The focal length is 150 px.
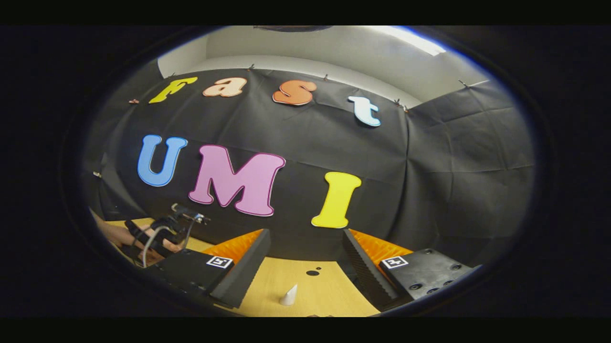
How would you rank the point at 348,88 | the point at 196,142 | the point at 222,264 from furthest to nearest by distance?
the point at 348,88, the point at 196,142, the point at 222,264

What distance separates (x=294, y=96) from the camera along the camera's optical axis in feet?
1.864

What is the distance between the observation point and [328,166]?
57.5 centimetres

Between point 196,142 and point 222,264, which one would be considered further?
point 196,142

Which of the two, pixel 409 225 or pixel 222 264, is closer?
pixel 222 264

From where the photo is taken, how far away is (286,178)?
540 millimetres

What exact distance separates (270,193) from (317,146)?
27.8 centimetres

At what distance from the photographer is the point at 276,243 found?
549mm

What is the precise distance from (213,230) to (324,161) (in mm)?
592

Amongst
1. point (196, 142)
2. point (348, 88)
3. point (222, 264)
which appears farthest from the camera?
point (348, 88)

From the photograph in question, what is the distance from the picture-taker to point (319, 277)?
18.72 inches

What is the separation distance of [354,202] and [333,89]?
0.680m

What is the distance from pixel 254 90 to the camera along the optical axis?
1.733 ft

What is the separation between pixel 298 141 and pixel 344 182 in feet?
0.875

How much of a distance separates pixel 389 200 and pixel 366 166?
23.3 cm

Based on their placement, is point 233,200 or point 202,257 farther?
point 233,200

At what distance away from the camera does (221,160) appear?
48.0 centimetres

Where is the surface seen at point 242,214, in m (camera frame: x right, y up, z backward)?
(-0.246, -0.139, -0.509)

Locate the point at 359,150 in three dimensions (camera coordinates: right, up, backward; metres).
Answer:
(0.243, 0.167, -0.605)

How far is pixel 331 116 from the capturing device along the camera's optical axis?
0.589 metres

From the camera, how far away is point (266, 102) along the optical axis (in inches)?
21.13

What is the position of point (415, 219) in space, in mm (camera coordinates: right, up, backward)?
(566, -215, -551)

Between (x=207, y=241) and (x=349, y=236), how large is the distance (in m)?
0.697
